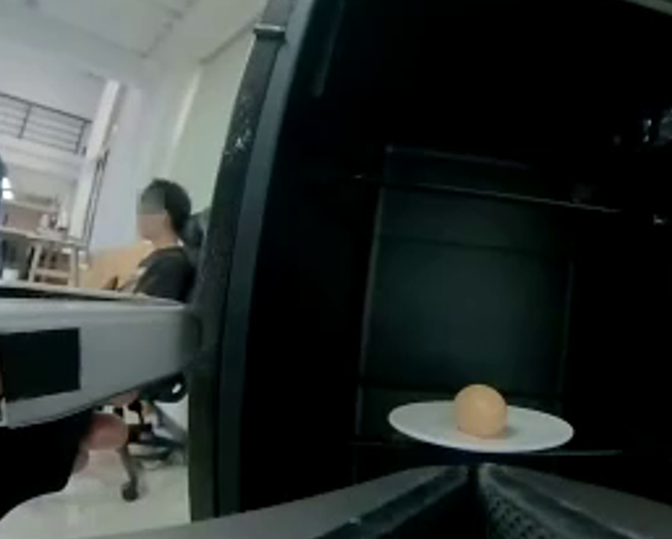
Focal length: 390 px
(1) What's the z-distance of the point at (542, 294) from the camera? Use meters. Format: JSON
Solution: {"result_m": 0.401}
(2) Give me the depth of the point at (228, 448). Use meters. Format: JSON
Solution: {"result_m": 0.213}
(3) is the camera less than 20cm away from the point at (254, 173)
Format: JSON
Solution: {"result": false}
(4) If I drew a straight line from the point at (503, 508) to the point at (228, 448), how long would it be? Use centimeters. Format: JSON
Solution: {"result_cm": 16.7}
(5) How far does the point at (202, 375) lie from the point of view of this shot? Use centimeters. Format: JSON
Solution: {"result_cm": 22.7}
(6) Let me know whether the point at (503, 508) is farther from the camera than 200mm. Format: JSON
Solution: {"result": false}
